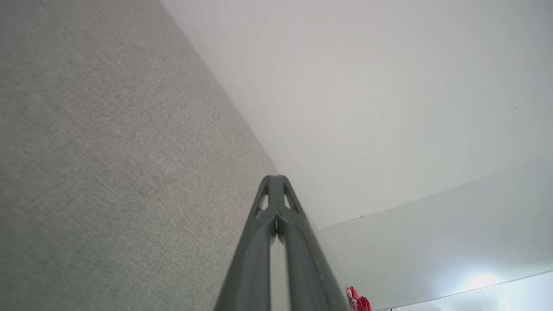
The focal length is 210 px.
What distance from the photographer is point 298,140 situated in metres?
0.674

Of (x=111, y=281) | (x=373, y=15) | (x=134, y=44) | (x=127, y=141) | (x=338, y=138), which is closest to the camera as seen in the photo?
(x=111, y=281)

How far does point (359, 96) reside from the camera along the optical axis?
57.2 centimetres

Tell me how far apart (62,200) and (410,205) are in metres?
0.947

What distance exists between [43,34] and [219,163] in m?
0.190

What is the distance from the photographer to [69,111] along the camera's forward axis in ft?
0.489

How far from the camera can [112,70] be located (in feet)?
0.636

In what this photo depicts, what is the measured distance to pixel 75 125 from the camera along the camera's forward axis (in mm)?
149

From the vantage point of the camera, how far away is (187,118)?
253 mm

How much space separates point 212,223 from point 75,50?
0.644 ft

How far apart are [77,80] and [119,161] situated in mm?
73

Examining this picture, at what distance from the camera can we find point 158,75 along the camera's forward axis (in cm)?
24.4

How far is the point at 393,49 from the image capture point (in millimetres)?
487

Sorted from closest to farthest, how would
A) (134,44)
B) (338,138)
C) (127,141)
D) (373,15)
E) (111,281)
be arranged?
(111,281)
(127,141)
(134,44)
(373,15)
(338,138)

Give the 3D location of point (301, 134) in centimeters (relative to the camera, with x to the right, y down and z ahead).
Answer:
(7.8, -4.5, 66.0)

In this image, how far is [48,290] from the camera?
0.107 m

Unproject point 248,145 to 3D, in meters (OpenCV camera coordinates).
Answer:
(-0.047, -0.007, 0.357)

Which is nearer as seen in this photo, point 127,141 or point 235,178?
point 127,141

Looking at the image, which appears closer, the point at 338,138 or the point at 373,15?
the point at 373,15

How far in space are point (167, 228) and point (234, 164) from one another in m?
0.127

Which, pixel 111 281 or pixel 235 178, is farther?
pixel 235 178

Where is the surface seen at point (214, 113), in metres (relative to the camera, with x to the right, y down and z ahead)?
(-0.091, -0.052, 0.310)
